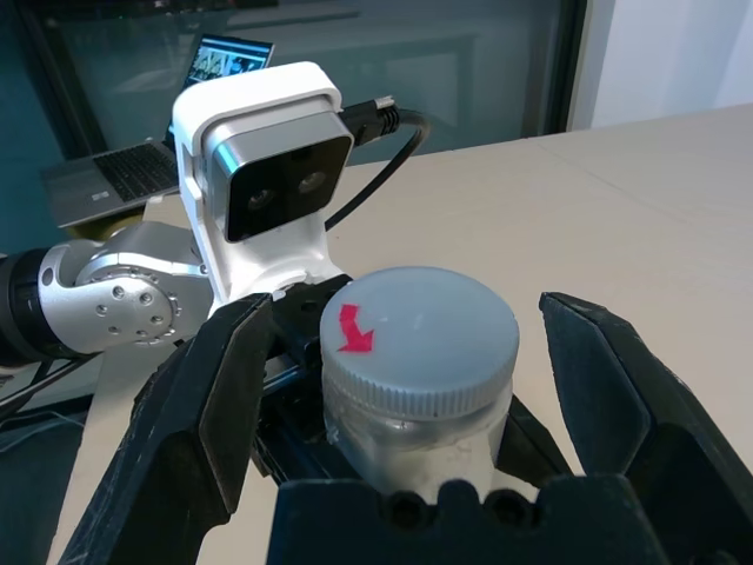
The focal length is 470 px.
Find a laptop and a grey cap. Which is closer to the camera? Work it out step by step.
Laptop: pixel (87, 188), depth ≈ 69.7 cm
Grey cap: pixel (419, 340), depth ≈ 12.0 cm
Comparison: 12.0 < 69.7
Closer: grey cap
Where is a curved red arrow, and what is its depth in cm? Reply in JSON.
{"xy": [359, 341], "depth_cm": 12.2}
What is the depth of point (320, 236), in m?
0.205
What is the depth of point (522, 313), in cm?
39.5
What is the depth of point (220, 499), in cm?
8.5
